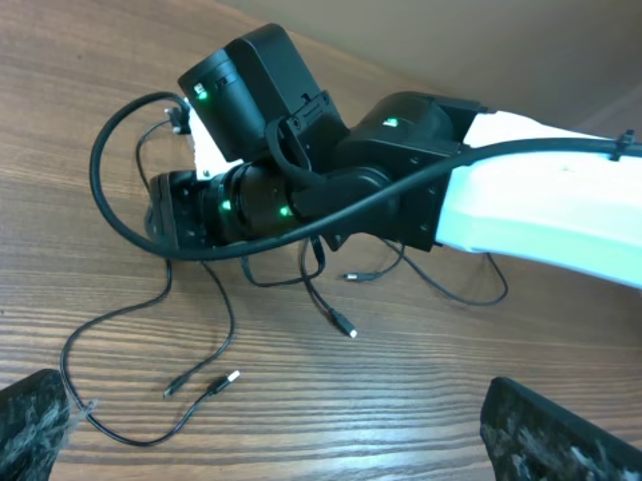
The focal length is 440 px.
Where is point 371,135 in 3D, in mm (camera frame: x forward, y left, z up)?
(215, -24, 51)

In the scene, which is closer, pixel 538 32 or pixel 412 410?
pixel 412 410

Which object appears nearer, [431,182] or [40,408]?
[40,408]

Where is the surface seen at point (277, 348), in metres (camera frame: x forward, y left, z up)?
(0.425, 0.043, -0.106)

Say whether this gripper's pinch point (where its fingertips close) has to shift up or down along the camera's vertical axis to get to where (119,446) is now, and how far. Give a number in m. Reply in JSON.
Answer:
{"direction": "down", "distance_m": 0.123}

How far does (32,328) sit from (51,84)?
10.21 inches

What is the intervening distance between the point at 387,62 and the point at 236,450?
70.1 centimetres

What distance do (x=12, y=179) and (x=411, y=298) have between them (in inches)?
17.81

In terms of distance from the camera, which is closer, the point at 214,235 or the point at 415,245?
the point at 415,245

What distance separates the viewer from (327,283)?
1.625 ft

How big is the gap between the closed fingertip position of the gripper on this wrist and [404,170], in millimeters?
142

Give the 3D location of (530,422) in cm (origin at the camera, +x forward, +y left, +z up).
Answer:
(8.2, -3.8, -3.3)

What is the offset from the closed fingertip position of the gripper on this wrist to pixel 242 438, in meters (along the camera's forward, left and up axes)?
(0.272, 0.058, -0.137)

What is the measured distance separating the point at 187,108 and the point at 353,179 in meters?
0.196

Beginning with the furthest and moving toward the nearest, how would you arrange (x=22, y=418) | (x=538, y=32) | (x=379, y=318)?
(x=538, y=32)
(x=379, y=318)
(x=22, y=418)

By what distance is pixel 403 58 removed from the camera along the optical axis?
80.5 centimetres

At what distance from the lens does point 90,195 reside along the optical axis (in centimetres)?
39.1

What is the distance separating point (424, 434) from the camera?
47.2 cm

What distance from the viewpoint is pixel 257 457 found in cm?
36.6

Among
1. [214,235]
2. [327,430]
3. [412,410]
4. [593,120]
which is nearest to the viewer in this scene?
[214,235]

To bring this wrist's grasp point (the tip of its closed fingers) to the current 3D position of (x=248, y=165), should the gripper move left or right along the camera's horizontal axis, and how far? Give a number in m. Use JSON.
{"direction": "left", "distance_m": 0.039}

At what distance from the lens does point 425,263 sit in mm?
605

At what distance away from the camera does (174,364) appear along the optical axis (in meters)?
0.364

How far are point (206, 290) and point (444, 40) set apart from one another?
0.642 meters

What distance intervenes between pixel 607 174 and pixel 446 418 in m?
0.380

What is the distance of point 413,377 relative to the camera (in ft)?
1.641

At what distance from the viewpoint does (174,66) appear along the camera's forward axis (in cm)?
52.7
